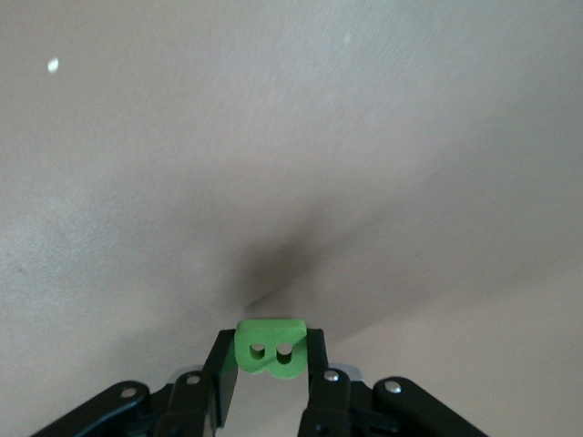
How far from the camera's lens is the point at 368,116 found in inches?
6.05

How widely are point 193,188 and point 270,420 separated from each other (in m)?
0.128

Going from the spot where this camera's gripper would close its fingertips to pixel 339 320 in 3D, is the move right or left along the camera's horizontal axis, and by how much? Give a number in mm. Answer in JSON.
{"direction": "right", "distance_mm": 34}

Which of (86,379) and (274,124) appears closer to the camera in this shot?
(274,124)

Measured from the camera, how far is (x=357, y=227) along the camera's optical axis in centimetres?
16.5

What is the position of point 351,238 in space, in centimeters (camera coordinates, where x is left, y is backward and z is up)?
(-2.7, -16.6, -0.9)

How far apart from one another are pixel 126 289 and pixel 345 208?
0.111 metres

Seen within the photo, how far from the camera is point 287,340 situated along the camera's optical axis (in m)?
0.150

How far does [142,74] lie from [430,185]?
13.5cm

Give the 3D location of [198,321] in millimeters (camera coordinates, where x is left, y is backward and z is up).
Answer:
(47, -172, -50)

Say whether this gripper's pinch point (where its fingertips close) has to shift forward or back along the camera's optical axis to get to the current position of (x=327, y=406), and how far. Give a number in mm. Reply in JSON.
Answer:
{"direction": "back", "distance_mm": 68}

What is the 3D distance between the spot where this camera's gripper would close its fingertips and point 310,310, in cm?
2.6

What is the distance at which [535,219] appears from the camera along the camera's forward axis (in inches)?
6.58

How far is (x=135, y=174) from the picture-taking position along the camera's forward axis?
156 millimetres

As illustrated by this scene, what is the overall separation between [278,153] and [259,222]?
0.107 ft

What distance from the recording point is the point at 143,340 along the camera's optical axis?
0.173m

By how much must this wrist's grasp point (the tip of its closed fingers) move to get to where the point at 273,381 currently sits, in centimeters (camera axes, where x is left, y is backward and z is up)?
(-0.1, -1.7, -2.4)

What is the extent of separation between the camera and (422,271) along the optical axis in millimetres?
171

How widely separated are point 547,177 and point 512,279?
52mm

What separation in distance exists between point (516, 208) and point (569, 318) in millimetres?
68

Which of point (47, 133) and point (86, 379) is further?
point (86, 379)

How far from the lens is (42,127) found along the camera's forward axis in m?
0.150

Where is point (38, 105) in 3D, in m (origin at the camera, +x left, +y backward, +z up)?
(0.108, -0.148, 0.049)

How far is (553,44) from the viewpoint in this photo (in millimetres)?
150

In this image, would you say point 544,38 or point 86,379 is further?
point 86,379
